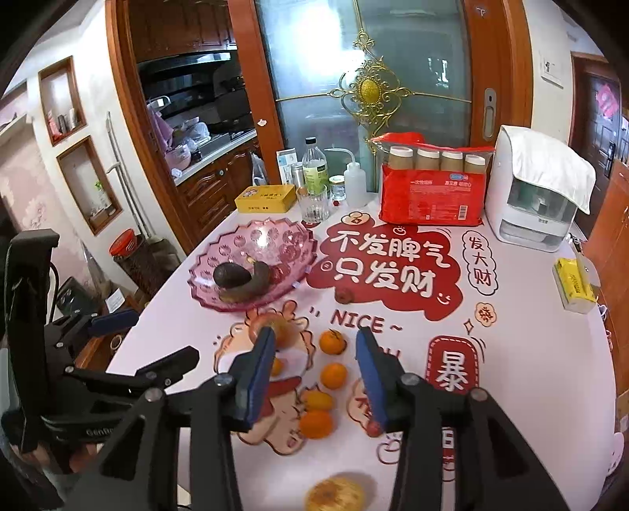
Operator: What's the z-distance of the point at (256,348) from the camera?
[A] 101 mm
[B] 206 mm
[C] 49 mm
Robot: A
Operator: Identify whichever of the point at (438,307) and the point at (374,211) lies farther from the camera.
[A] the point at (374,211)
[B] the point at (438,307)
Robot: A
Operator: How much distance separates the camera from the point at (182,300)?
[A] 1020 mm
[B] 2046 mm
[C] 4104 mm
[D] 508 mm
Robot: D
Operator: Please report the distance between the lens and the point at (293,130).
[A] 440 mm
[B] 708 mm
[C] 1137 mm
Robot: B
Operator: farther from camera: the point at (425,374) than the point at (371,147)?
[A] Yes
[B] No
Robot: B
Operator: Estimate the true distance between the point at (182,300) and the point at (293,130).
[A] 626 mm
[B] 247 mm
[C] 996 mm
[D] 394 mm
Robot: A
